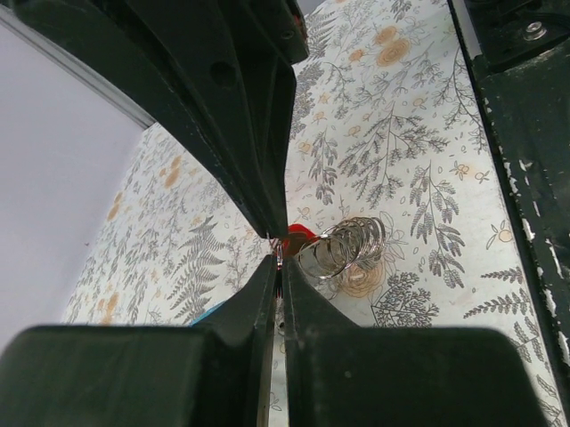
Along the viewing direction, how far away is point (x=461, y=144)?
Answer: 27.2 cm.
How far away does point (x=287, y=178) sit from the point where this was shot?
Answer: 39.4 cm.
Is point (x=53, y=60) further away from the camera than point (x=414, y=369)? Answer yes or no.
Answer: Yes.
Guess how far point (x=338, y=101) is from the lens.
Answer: 40.2 cm.
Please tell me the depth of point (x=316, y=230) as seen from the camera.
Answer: 32.5 cm.
